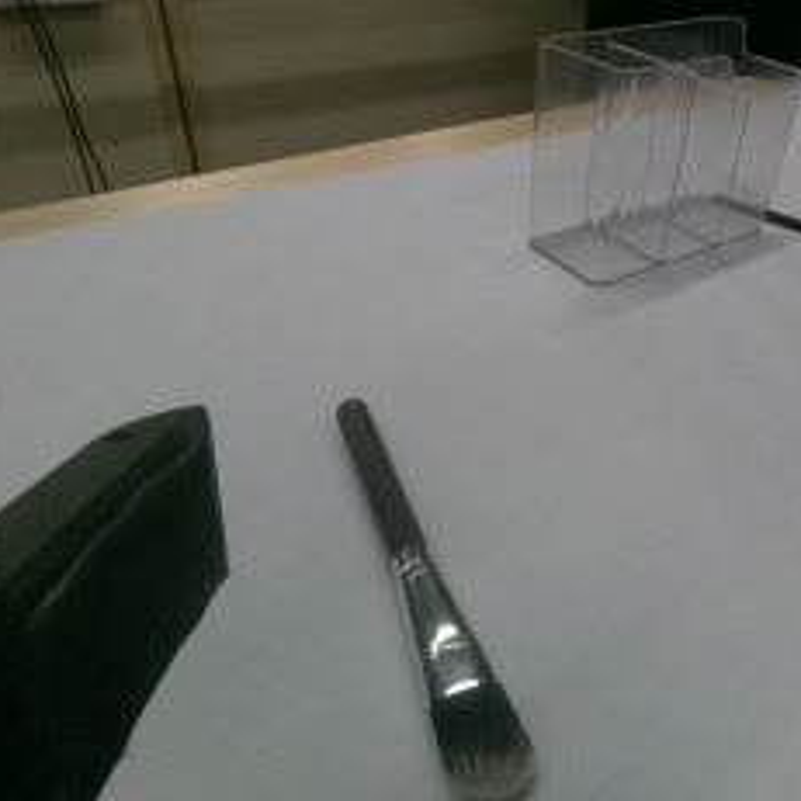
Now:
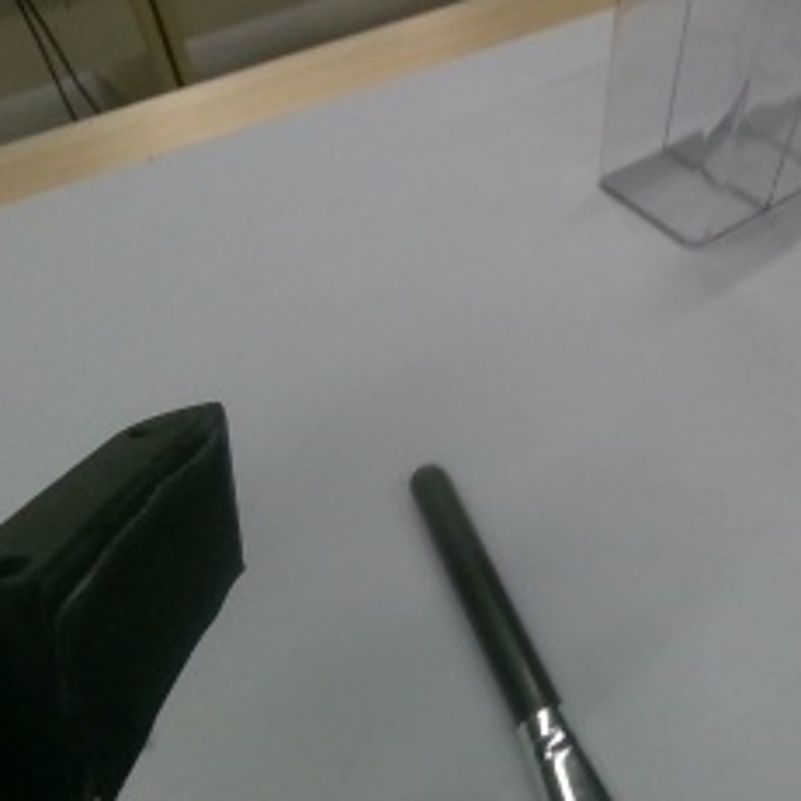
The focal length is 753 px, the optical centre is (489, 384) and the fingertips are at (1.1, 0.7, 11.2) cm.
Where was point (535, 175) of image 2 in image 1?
[478, 238]
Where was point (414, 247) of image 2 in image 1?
[369, 277]
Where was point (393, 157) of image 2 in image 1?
[360, 219]
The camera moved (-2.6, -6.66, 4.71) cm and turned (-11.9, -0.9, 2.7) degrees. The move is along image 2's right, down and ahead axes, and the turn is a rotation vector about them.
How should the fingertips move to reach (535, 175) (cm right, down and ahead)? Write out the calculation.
In image 1: (478, 238)
Lens distortion: small
With the camera's turn undone = (478, 238) rotated by (11.9, 0.9, -2.7) degrees = (478, 67)
Parallax in y = 67 - 175 = -108 px
Pixels from centre = 67 - 384 = -317 px
Depth = (focal length · move down - pixels from centre · move ahead) / parallax = (753 · (-6.66) - (-317) · 4.71) / (-108) = (-5014.98 - (-1493.07)) / (-108) = -3521.91 / (-108) = 32.6 cm
Right of the camera = (x - centre x) · depth / focal length = (535 - 489) · 32.6 / 753 = 2.0 cm
Down from the camera = (y - centre y) · depth / focal length = (175 - 384) · 32.6 / 753 = -9.0 cm
Offset = (right, down, depth) - fingertips = (2.0, -9.0, 32.6) - (1.1, 0.7, 11.2) = (0.9, -9.7, 21.4) cm
Between the fingers? no
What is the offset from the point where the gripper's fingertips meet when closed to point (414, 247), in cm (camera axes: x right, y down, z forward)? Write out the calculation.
In image 1: (369, 277)
Lens distortion: small
With the camera's turn undone = (369, 277) rotated by (11.9, 0.9, -2.7) degrees = (366, 117)
Parallax in y = 117 - 247 = -130 px
Pixels from centre = 117 - 384 = -267 px
Depth = (focal length · move down - pixels from centre · move ahead) / parallax = (753 · (-6.66) - (-267) · 4.71) / (-130) = (-5014.98 - (-1257.57)) / (-130) = -3757.41 / (-130) = 28.9 cm
Right of the camera = (x - centre x) · depth / focal length = (414 - 489) · 28.9 / 753 = -2.9 cm
Down from the camera = (y - centre y) · depth / focal length = (247 - 384) · 28.9 / 753 = -5.3 cm
Offset = (right, down, depth) - fingertips = (-2.9, -5.3, 28.9) - (1.1, 0.7, 11.2) = (-4.0, -6.0, 17.7) cm
Between the fingers? no
